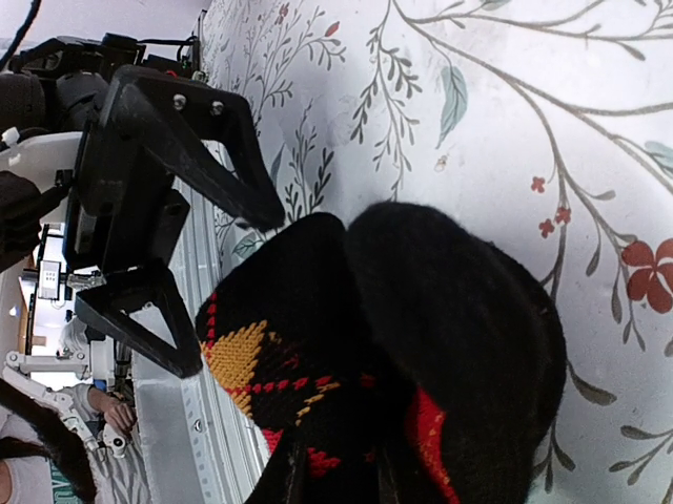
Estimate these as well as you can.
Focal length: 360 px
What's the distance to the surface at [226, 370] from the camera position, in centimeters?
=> Maybe 9.1 cm.
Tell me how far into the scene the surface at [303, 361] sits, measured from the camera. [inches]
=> Its depth is about 3.2 in.
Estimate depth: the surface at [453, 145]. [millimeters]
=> Close to 95 mm.
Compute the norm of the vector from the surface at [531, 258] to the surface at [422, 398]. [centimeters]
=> Roughly 4.1 cm.
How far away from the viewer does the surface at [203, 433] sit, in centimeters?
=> The depth is 22.6 cm.
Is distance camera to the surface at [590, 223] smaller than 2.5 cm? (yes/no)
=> no
